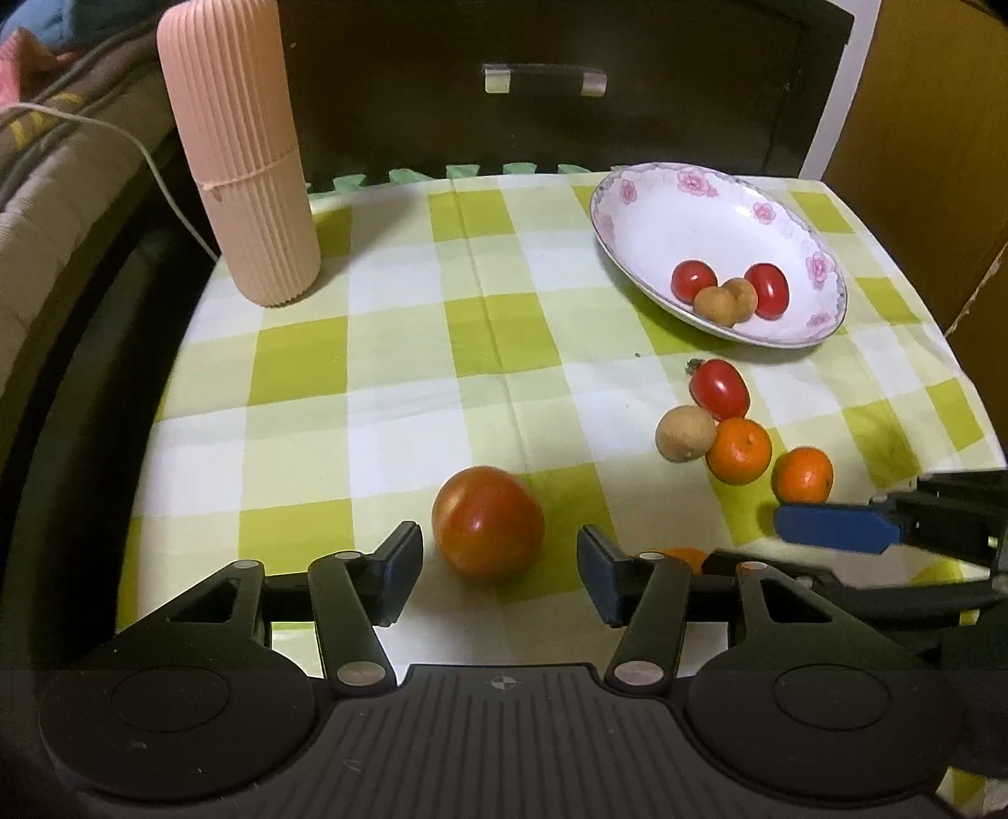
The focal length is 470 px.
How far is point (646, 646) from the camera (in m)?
0.07
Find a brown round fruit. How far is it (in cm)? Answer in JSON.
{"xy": [488, 521], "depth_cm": 15.9}
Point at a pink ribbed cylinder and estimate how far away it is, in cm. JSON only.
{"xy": [253, 231], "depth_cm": 20.6}
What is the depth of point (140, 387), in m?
0.22
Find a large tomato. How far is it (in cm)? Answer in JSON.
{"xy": [719, 388], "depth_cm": 21.9}
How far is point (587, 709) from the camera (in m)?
0.05
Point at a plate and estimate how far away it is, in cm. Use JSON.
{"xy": [656, 214], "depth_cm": 30.4}
